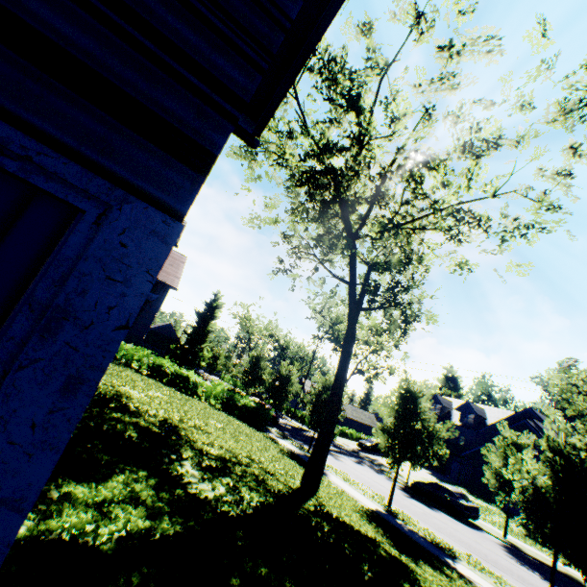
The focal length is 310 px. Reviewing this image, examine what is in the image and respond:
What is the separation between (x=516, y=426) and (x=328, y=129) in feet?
118

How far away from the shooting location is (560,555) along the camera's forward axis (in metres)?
11.0

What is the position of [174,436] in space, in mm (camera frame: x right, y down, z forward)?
(-3564, 4288, 9150)

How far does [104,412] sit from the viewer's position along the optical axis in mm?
8340

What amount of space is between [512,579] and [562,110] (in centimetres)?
1830

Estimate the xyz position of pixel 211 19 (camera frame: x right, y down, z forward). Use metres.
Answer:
(-0.28, -0.93, 1.05)

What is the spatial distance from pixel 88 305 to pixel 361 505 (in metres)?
17.4

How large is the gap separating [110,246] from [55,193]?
18cm

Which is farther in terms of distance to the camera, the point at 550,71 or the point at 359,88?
the point at 359,88

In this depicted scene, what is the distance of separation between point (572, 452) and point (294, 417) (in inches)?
1630

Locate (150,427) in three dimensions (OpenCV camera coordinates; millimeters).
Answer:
(-4287, 4004, 9160)

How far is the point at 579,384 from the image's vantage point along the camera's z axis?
2228 centimetres

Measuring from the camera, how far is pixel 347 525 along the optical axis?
8.88 m

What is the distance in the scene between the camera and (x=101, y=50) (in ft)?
2.87

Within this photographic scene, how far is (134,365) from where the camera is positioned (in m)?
22.6

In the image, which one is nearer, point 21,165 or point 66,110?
point 21,165

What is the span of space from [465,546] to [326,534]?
42.5 feet

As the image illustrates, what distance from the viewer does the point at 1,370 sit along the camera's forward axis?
2.32ft

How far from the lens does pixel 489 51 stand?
10.8 m

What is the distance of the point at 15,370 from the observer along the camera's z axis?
72 cm

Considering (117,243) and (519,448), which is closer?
(117,243)

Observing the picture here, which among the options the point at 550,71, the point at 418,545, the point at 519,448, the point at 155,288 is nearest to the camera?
the point at 550,71

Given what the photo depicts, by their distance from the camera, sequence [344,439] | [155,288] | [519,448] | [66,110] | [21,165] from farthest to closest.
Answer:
1. [344,439]
2. [155,288]
3. [519,448]
4. [66,110]
5. [21,165]
